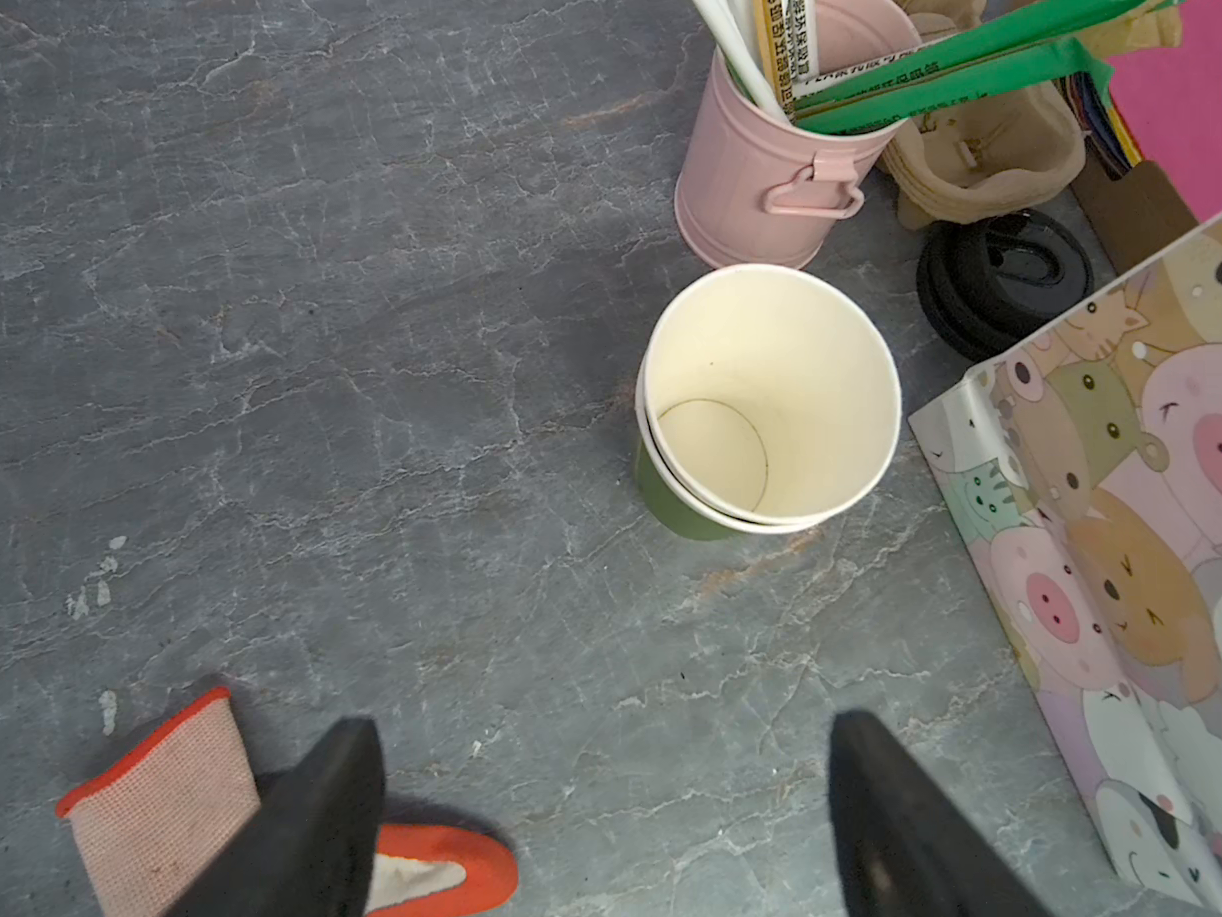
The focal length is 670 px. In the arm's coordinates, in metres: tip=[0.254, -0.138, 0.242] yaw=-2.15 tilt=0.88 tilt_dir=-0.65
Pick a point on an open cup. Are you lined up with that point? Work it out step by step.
Open cup: at (771, 399)
Spot straight below the gripper: (543, 709)
Error right in the picture ≈ 0.099 m
Error up in the picture ≈ 0.122 m
Picture right, in the arm's axes = (cos(yaw), sin(yaw)) = (cos(-2.15), sin(-2.15)) = (-0.547, -0.837)
Picture up, in the arm's axes = (-sin(yaw), cos(yaw)) = (0.837, -0.547)
Move = error right × picture right + error up × picture up = 0.099 × (-0.547, -0.837) + 0.122 × (0.837, -0.547) = (0.048, -0.150) m
Goal = tip + move = (0.254, -0.138) + (0.048, -0.150) = (0.302, -0.288) m
Distance to move = √(0.048² + (-0.150)²) = 0.157 m
Lined up (within 0.02 m)? 0.157 ≥ 0.02, so no
